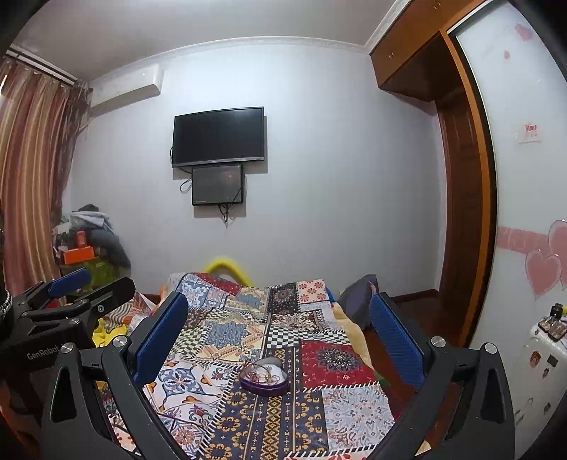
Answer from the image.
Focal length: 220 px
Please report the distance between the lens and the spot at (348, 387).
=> About 1.1 feet from the camera.
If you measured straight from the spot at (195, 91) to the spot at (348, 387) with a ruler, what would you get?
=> roughly 6.9 feet
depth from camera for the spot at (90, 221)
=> Roughly 4.3 feet.
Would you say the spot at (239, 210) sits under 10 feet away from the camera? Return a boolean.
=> True
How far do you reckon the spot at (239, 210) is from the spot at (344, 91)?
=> Straight line: 4.5 feet.
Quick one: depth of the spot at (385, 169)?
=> Roughly 5.4 feet.
